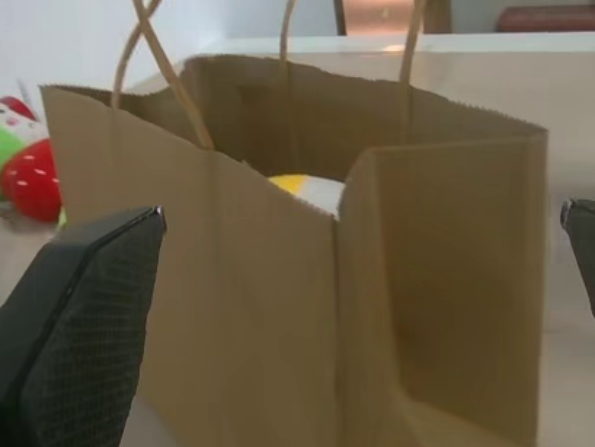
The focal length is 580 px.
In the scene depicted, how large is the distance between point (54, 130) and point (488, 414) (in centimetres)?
22.3

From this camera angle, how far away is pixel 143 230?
0.092 meters

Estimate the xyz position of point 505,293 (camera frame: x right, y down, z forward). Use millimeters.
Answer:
(73, 25, 201)

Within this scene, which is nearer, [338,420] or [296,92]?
[338,420]

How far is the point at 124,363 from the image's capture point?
3.12 inches

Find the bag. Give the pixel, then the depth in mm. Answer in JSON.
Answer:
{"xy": [330, 283], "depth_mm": 147}

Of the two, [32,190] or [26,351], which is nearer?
[26,351]

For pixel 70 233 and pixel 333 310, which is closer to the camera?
pixel 70 233

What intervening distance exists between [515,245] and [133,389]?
0.147 meters

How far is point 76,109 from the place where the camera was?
24.2 centimetres

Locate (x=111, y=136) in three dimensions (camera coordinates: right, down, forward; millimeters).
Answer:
(-71, -34, 221)

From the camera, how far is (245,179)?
15.8 cm

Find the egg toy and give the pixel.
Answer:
(303, 191)

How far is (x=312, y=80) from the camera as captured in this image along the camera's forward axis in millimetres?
261

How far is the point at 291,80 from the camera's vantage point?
27.0 cm

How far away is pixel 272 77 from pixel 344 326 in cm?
16.2

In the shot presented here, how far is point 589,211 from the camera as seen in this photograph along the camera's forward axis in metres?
0.093

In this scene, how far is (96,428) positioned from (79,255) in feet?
0.069

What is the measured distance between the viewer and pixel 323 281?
0.149m
